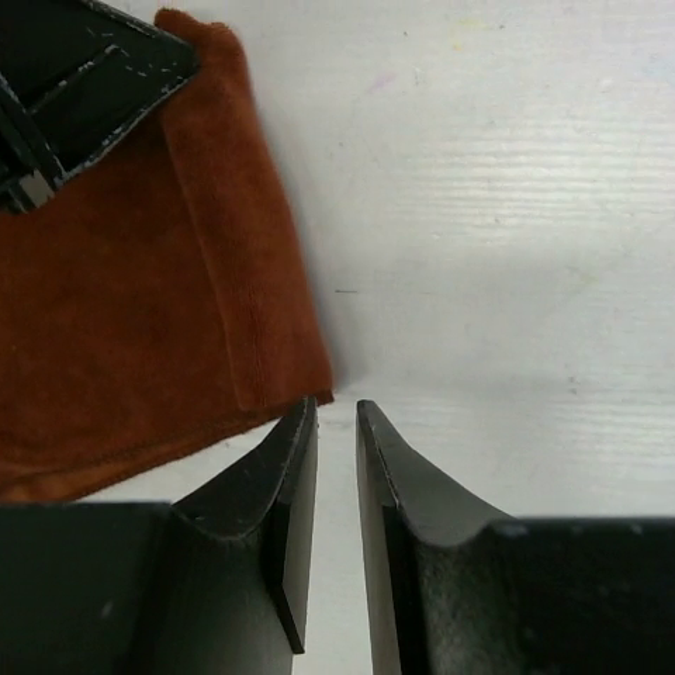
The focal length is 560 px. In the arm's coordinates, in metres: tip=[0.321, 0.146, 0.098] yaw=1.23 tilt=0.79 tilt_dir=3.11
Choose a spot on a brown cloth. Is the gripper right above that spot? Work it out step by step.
Brown cloth: at (71, 345)
Going straight down, the gripper lands at: (399, 363)
Error right in the image ~ -0.155 m
Error up in the image ~ 0.003 m
Image right, in the arm's axes = (cos(yaw), sin(yaw)) = (cos(1.23), sin(1.23)) = (0.334, 0.942)
Image up, in the arm's axes = (-sin(yaw), cos(yaw)) = (-0.942, 0.334)
Move = error right * image right + error up * image up = -0.155 * (0.334, 0.942) + 0.003 * (-0.942, 0.334) = (-0.055, -0.145) m
Target = tip + move = (0.321, 0.146) + (-0.055, -0.145) = (0.266, 0.001) m
Length of the move = sqrt((-0.055)**2 + (-0.145)**2) = 0.155 m
Lined up (within 0.02 m)? 0.155 >= 0.02, so no
